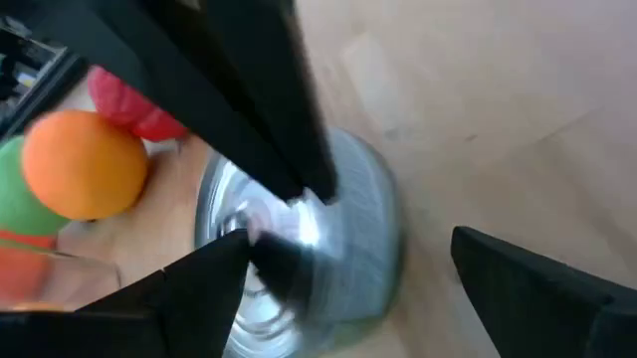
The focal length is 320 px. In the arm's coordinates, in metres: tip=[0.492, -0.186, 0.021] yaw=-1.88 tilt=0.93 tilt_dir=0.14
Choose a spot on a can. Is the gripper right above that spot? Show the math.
Can: at (298, 260)
Going straight down, the gripper lands at: (350, 238)
Error right in the picture ≈ -0.017 m
Error up in the picture ≈ -0.006 m
Picture right, in the arm's axes = (cos(yaw), sin(yaw)) = (cos(-1.88), sin(-1.88)) = (-0.304, -0.953)
Picture up, in the arm's axes = (-sin(yaw), cos(yaw)) = (0.953, -0.304)
Move = error right × picture right + error up × picture up = -0.017 × (-0.304, -0.953) + (-0.006) × (0.953, -0.304) = (-0.001, 0.018) m
New position = tip + move = (0.492, -0.186) + (-0.001, 0.018) = (0.491, -0.168) m
Distance to move = √((-0.001)² + 0.018²) = 0.018 m
Lined up (within 0.02 m)? 0.018 < 0.02, so yes
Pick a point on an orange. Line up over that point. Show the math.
Orange: at (86, 163)
Going straight down, the gripper lands at: (350, 238)
Error right in the picture ≈ -0.170 m
Error up in the picture ≈ 0.069 m
Picture right, in the arm's axes = (cos(yaw), sin(yaw)) = (cos(-1.88), sin(-1.88)) = (-0.304, -0.953)
Picture up, in the arm's axes = (-sin(yaw), cos(yaw)) = (0.953, -0.304)
Move = error right × picture right + error up × picture up = -0.170 × (-0.304, -0.953) + 0.069 × (0.953, -0.304) = (0.117, 0.141) m
New position = tip + move = (0.492, -0.186) + (0.117, 0.141) = (0.609, -0.045) m
Distance to move = √(0.117² + 0.141²) = 0.183 m
Lined up before the move (within 0.02 m)? 0.183 ≥ 0.02, so no
